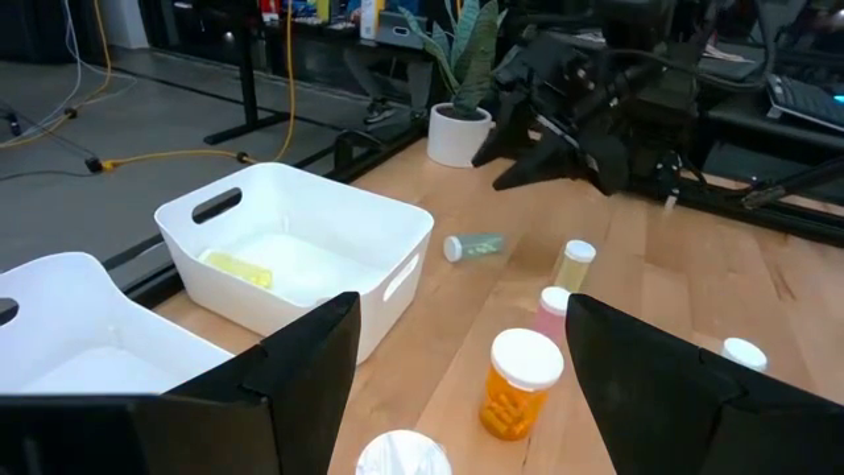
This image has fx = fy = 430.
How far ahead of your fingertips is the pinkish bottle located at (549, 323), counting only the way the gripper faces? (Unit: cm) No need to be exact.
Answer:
19
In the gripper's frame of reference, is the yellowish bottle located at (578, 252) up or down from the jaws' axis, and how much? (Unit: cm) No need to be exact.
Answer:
down: 8
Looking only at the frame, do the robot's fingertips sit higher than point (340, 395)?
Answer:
yes
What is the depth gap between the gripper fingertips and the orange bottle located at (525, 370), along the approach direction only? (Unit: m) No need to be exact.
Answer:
0.12
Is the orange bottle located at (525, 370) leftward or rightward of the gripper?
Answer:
right
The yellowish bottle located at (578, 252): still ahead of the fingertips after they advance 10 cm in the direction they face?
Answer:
yes
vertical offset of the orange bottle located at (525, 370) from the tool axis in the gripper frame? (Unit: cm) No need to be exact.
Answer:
down: 10
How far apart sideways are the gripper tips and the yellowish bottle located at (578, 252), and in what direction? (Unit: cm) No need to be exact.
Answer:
right: 13
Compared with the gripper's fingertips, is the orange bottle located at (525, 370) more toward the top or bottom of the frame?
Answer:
bottom
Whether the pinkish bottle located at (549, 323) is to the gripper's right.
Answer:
yes
